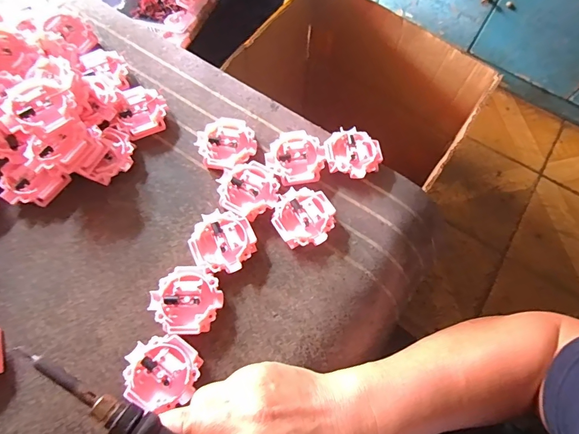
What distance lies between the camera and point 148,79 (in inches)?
16.04

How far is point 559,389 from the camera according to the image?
27.2 cm

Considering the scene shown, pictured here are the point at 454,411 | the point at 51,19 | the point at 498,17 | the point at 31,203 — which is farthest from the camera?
the point at 498,17

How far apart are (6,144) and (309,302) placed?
0.297 metres

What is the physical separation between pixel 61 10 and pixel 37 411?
15.40 inches

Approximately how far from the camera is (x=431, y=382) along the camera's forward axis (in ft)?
0.906

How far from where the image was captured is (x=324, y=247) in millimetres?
332

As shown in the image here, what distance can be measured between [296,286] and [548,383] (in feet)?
0.681

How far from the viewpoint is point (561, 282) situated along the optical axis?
0.986m

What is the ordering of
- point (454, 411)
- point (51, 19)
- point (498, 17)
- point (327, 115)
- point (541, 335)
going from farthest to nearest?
1. point (498, 17)
2. point (327, 115)
3. point (51, 19)
4. point (541, 335)
5. point (454, 411)

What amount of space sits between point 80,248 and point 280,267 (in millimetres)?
170

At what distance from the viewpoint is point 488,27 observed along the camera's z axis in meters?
1.088

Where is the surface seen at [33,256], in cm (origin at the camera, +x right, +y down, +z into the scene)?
(-21.5, 3.3, 32.8)

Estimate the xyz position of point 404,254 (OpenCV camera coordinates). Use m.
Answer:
(0.105, 0.034, 0.344)

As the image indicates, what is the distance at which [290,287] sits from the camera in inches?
12.55

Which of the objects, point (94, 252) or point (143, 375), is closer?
point (143, 375)

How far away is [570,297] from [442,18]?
2.888 ft

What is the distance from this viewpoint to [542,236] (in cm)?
104.8

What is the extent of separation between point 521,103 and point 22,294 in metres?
1.390

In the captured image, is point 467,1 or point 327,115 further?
point 467,1

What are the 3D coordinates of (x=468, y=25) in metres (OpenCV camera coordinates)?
(0.535, -0.573, 1.118)

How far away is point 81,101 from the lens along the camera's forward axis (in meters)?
0.360

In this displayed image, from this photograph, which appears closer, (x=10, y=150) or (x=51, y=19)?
(x=10, y=150)
